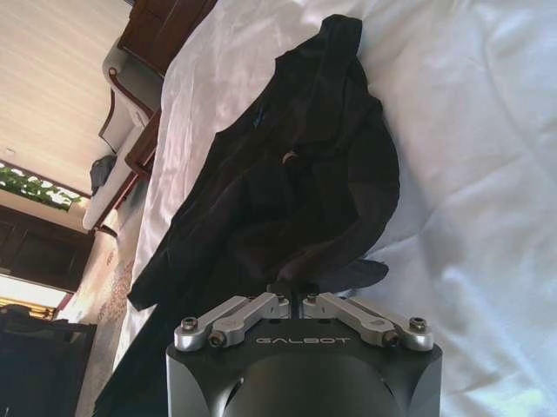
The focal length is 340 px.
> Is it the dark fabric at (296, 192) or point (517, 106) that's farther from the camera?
The dark fabric at (296, 192) is the more distant one.
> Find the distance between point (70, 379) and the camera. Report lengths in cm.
Roughly 292.2cm.
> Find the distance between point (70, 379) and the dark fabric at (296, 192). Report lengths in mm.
My estimate is 3421mm.
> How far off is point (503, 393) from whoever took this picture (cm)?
Around 20.3cm.
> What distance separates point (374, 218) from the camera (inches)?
It's 10.9in away.
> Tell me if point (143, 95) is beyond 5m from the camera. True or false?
False.
